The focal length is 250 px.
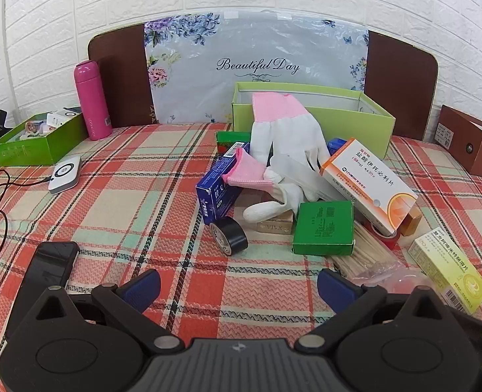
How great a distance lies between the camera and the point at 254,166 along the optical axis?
29.4 centimetres

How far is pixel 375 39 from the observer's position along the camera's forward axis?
39.7 centimetres

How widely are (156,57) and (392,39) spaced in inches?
20.78

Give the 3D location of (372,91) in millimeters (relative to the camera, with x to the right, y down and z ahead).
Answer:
(299, -243, 470)

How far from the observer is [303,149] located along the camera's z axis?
1.019ft

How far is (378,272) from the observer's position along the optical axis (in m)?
0.208

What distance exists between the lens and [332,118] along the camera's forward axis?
0.356m

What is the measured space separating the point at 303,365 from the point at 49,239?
0.339m

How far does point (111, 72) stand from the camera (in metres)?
0.479

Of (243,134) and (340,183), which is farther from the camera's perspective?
(243,134)

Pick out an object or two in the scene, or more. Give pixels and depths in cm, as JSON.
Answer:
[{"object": "light-green open box", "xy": [351, 123], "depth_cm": 35.7}, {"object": "black tape roll", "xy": [229, 235], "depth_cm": 23.4}, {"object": "green box", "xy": [323, 227], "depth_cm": 23.7}, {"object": "pink bottle", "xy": [91, 99], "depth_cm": 45.7}, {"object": "orange-and-white medicine box", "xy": [367, 182], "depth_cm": 25.7}, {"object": "blue box", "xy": [217, 192], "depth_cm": 26.3}]

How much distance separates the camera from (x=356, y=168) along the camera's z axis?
0.872ft

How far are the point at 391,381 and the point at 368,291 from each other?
0.175 feet

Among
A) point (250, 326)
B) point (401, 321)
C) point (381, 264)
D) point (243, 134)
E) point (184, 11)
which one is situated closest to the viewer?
point (401, 321)

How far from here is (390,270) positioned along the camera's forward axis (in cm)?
20.7

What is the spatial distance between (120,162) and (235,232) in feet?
0.919

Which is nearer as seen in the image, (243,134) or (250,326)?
(250,326)

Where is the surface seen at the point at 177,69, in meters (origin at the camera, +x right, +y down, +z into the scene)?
(-0.138, -0.276, 0.473)
